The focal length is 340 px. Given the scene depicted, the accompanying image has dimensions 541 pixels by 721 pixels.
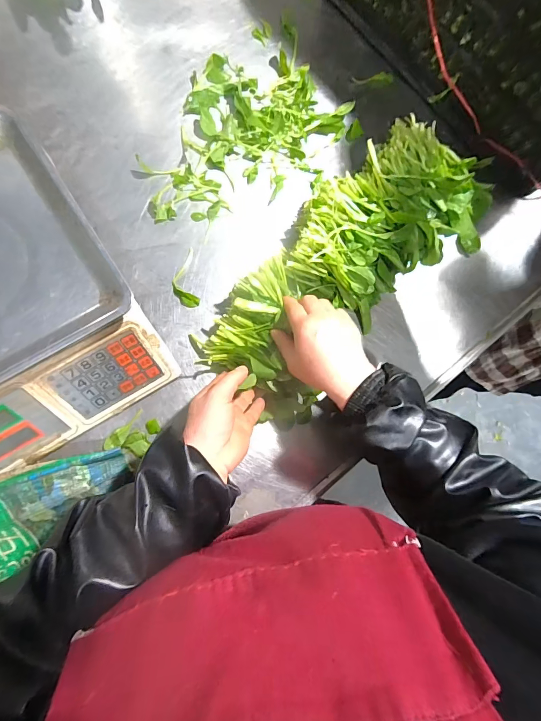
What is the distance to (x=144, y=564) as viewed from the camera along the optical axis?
264mm

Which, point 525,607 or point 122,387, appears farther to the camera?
point 122,387

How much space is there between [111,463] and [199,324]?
0.648 ft

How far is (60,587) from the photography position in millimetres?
246

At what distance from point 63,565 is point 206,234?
1.296 ft

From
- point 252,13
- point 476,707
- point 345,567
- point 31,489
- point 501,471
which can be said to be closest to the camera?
point 476,707

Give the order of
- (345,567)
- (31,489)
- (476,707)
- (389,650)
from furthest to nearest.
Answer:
1. (31,489)
2. (345,567)
3. (389,650)
4. (476,707)

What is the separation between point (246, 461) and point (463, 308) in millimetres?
384

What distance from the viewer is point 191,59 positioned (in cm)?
49.3

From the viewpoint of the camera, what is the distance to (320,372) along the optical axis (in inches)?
14.02

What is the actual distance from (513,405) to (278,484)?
131.4cm

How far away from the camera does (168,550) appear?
274 mm

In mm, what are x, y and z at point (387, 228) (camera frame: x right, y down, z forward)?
(146, -166, 427)

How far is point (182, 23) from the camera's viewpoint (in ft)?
1.639

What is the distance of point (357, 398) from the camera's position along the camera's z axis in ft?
1.119

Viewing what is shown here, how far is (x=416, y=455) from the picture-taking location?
1.037ft

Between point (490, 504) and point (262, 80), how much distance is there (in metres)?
0.605

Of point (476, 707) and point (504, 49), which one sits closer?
point (476, 707)

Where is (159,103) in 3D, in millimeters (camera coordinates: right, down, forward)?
(-156, -360, 478)

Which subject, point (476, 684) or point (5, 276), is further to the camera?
point (5, 276)

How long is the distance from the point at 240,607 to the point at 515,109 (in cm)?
66.4

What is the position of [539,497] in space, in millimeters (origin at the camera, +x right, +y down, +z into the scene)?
(234, 120, 297)

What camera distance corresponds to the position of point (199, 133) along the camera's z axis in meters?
0.476
